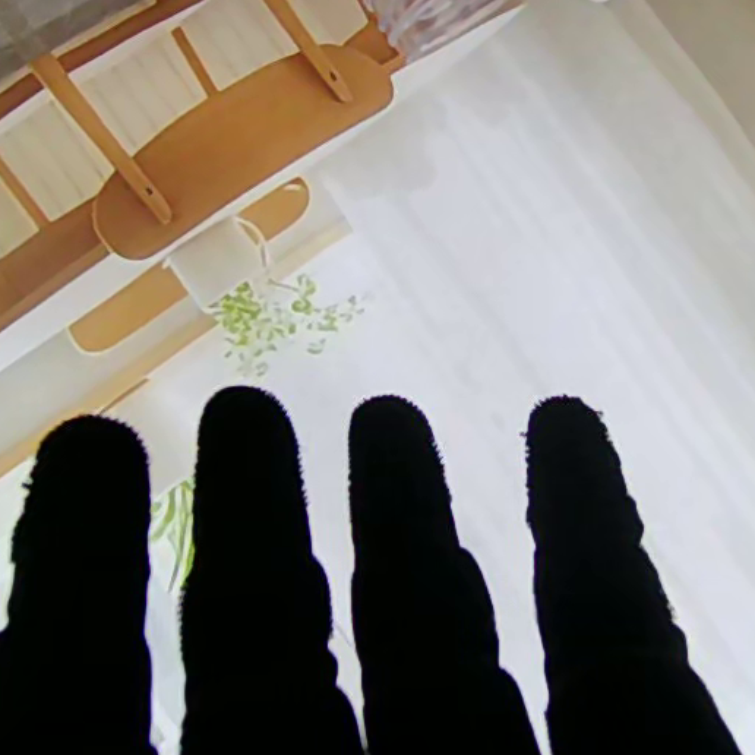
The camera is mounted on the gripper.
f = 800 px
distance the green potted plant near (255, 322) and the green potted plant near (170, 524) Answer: In the real scene, the green potted plant near (255, 322) and the green potted plant near (170, 524) are separated by 4.5 inches, point to point.
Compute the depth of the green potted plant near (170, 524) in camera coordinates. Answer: The distance between the camera and the green potted plant near (170, 524) comes out to 16.4 inches.
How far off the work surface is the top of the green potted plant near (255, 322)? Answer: Measured up from the work surface, the highest point of the green potted plant near (255, 322) is at 7.9 inches.
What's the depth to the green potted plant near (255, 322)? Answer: From the lens, the green potted plant near (255, 322) is about 16.8 inches away.
